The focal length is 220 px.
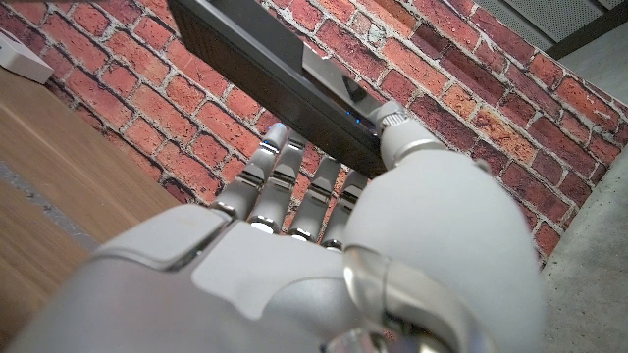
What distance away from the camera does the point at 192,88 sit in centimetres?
55.8

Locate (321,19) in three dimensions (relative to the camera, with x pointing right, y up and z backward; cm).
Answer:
(0.8, 39.8, -57.0)

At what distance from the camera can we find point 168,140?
55.5cm

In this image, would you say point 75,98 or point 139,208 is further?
point 75,98

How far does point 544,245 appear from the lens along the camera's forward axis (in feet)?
1.833

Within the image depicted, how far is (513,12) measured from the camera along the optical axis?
1127mm

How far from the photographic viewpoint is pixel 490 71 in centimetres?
56.8

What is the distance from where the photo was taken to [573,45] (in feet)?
3.533

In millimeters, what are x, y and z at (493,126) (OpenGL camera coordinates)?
(456, 137, -568)

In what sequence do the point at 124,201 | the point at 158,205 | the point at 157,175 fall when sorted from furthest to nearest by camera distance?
the point at 157,175 → the point at 158,205 → the point at 124,201

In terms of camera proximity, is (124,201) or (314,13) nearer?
(124,201)

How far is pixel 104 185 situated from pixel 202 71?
0.330 metres

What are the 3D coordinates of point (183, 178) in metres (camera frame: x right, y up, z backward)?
(-0.340, 0.012, -0.549)

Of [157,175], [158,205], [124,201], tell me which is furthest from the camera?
[157,175]

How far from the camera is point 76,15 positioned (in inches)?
22.18

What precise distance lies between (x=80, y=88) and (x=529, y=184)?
1.174m

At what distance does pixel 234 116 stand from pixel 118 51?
338 mm

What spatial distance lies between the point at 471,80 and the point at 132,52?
0.881m

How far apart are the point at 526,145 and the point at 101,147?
1.037 m

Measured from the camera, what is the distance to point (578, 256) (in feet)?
1.834

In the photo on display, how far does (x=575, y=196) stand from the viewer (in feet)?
1.846

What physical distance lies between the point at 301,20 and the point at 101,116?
22.11 inches

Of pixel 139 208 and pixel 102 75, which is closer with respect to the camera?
pixel 139 208
